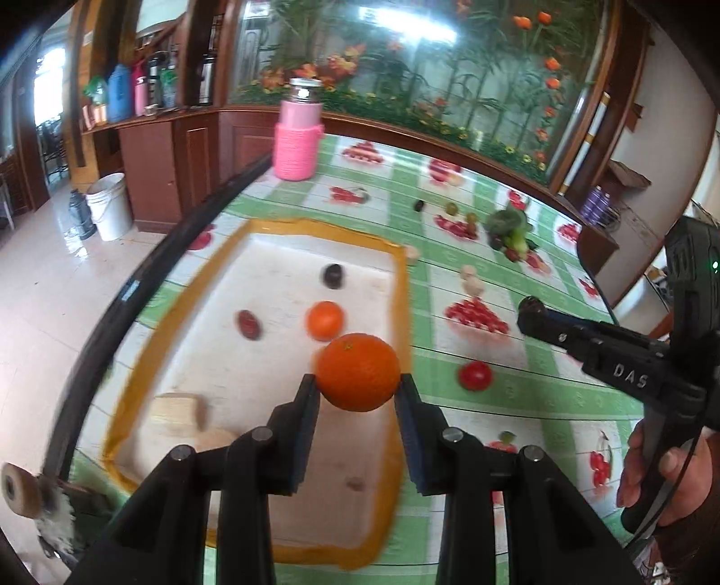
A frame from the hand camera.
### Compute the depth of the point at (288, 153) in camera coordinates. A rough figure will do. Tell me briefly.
Maybe 16 inches.

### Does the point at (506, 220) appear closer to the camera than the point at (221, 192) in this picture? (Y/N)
N

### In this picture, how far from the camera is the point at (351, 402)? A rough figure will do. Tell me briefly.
Around 4 inches.

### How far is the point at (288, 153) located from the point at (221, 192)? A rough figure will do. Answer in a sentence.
They're about 5 inches apart.

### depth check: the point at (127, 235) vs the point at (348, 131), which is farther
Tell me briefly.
Probably the point at (127, 235).

